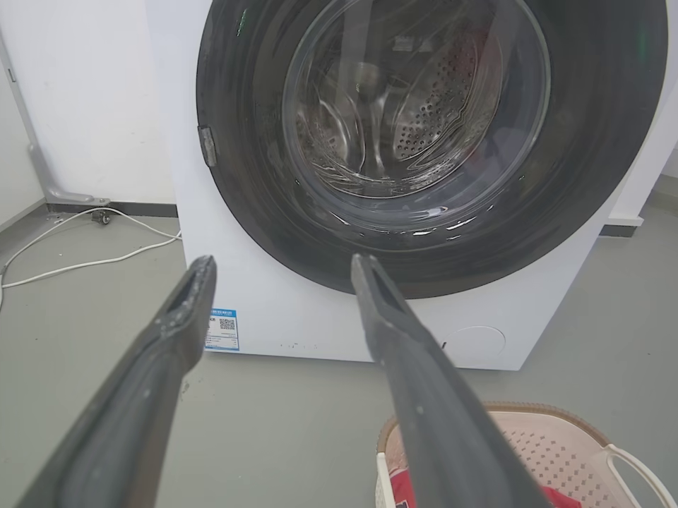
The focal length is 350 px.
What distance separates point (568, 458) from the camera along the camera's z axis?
50.9 centimetres

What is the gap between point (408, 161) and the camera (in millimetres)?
522

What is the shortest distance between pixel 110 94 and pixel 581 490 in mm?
1351

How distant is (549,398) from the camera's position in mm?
700

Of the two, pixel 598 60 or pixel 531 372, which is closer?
pixel 598 60

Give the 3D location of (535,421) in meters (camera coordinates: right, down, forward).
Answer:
(0.271, 0.232, 0.515)

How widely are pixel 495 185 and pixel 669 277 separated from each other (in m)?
0.971

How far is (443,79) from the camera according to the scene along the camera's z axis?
0.455m

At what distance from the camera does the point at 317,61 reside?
420 millimetres

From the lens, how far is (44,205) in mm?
1112

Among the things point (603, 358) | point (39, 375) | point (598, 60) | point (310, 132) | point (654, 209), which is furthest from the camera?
point (654, 209)

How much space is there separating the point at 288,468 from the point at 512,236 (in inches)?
18.78

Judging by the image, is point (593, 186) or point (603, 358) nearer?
point (593, 186)

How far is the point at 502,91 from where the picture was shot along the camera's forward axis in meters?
0.443

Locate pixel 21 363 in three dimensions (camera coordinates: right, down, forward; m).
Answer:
(-0.659, 0.233, 0.635)

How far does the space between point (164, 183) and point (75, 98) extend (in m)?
0.360

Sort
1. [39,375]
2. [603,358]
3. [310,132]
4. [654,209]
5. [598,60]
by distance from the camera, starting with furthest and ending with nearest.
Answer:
[654,209] → [603,358] → [39,375] → [310,132] → [598,60]

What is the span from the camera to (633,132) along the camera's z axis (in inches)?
15.95

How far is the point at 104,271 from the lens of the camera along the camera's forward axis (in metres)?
0.908

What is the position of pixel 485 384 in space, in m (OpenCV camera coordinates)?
(0.280, 0.252, 0.713)

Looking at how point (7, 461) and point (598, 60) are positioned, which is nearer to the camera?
point (598, 60)

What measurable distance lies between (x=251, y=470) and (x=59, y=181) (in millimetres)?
1162

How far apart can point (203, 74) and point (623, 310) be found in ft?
3.577
